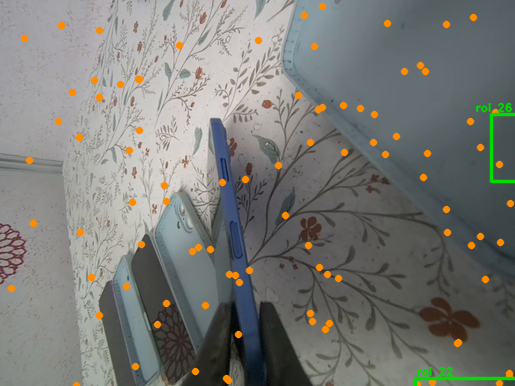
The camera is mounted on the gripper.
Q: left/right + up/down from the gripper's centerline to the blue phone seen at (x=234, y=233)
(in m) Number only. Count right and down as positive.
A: (-0.004, -0.028)
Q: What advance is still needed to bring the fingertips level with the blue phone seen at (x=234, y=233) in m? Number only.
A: 0.018
